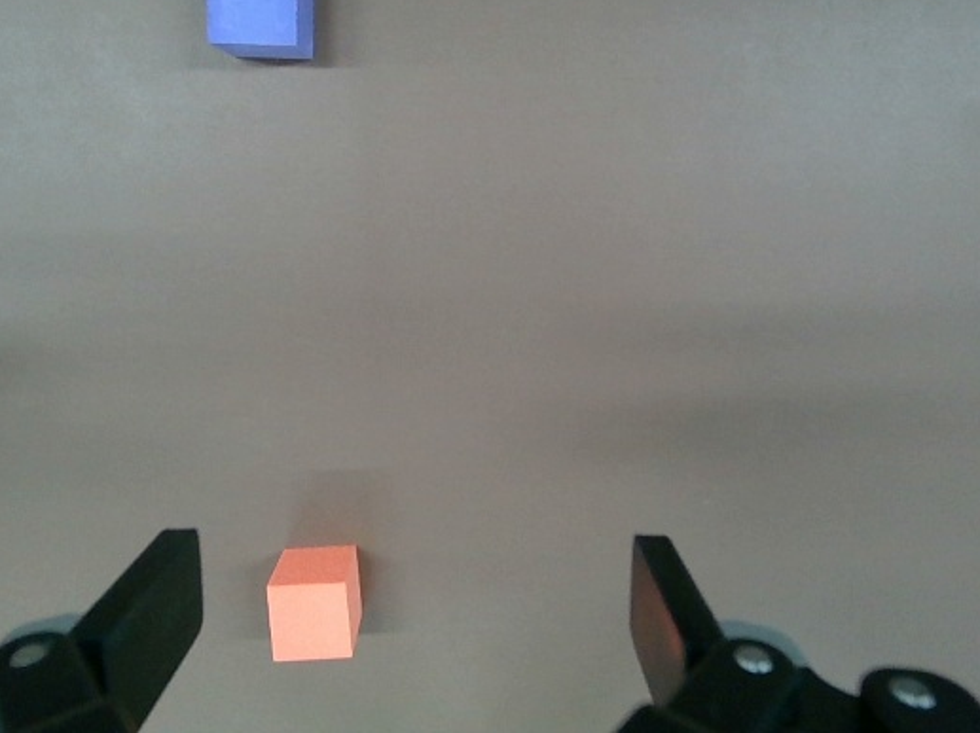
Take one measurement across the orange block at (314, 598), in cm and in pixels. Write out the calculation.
Actual span ≈ 8.4 cm
Edge pixels: (312, 547), (317, 660)
Apparent span = √((317 − 312)² + (660 − 547)²) = 113 px
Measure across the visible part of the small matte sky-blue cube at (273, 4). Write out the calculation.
Actual span ≈ 7.1 cm
Edge pixels: (207, 4), (313, 4)
Apparent span = 313 − 207 = 106 px
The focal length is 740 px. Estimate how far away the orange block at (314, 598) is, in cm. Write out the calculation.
Depth = focal length × actual span / apparent span = 740 × 8.4 / 113 = 55.0 cm
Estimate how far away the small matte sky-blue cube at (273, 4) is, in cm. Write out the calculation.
Depth = focal length × actual span / apparent span = 740 × 7.1 / 106 = 49.6 cm
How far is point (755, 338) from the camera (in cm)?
59.0
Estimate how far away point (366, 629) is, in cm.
62.0
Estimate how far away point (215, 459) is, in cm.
59.1
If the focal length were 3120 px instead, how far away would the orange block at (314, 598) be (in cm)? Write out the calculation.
Depth = focal length × actual span / apparent span = 3120 × 8.4 / 113 = 231.9 cm
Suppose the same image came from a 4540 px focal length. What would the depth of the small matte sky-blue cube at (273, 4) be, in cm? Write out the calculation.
Depth = focal length × actual span / apparent span = 4540 × 7.1 / 106 = 304.1 cm
